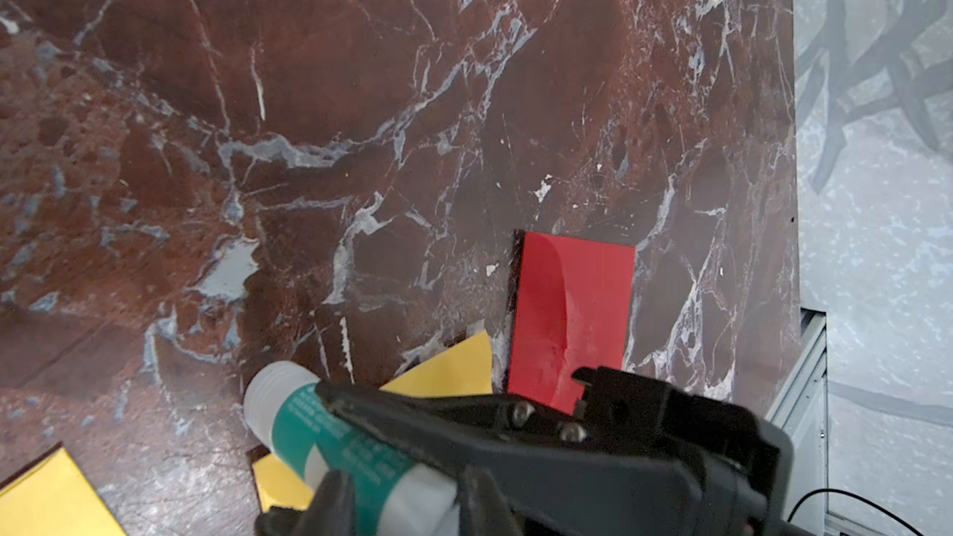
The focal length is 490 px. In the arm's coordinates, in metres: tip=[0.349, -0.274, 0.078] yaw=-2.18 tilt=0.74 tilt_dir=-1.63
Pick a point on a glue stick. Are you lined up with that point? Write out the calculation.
Glue stick: pixel (313, 436)
Where the gripper would land if lowered straight down: (377, 471)
Gap right in the picture ≈ 0.000 m
Gap up in the picture ≈ -0.005 m (measured in the arm's xy plane; from this camera angle, the point appears above the landing spot)
Picture right, in the arm's axes = (cos(yaw), sin(yaw)) = (cos(-2.18), sin(-2.18)) = (-0.572, -0.820)
Picture up, in the arm's axes = (-sin(yaw), cos(yaw)) = (0.820, -0.572)
Move = gap right * picture right + gap up * picture up = 0.000 * (-0.572, -0.820) + (-0.005) * (0.820, -0.572) = (-0.004, 0.003) m
Goal = tip + move = (0.349, -0.274) + (-0.004, 0.003) = (0.345, -0.271) m
Distance to move = sqrt((-0.004)^2 + 0.003^2) = 0.005 m
Lined up (within 0.02 m)? 0.005 < 0.02, so yes
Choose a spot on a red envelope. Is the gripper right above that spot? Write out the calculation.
Red envelope: pixel (573, 304)
Where the gripper would land if lowered straight down: (377, 471)
Gap right in the picture ≈ 0.173 m
Gap up in the picture ≈ -0.012 m (measured in the arm's xy plane; from this camera angle, the point appears above the landing spot)
Picture right, in the arm's axes = (cos(yaw), sin(yaw)) = (cos(-2.18), sin(-2.18)) = (-0.572, -0.820)
Picture up, in the arm's axes = (-sin(yaw), cos(yaw)) = (0.820, -0.572)
Move = gap right * picture right + gap up * picture up = 0.173 * (-0.572, -0.820) + (-0.012) * (0.820, -0.572) = (-0.109, -0.135) m
Goal = tip + move = (0.349, -0.274) + (-0.109, -0.135) = (0.240, -0.409) m
Distance to move = sqrt((-0.109)^2 + (-0.135)^2) = 0.174 m
Lined up (within 0.02 m)? 0.174 >= 0.02, so no
